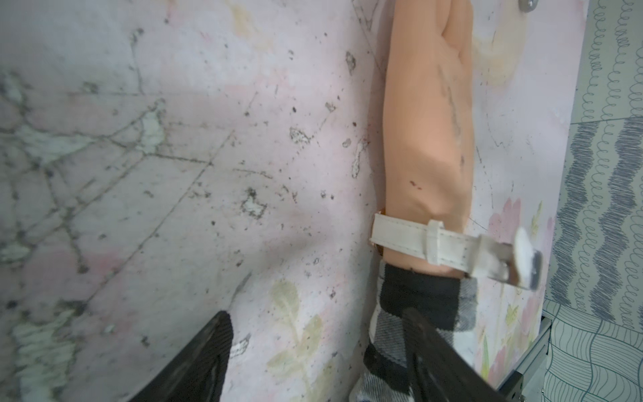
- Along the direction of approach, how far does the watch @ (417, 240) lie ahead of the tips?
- Close to 3.1 centimetres.
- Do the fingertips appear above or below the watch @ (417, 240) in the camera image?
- In the camera image, the fingertips are below the watch @ (417, 240).
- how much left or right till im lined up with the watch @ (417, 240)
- Should be 5.1 centimetres right.
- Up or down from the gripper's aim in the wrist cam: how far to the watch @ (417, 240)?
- You need 1.8 centimetres up.
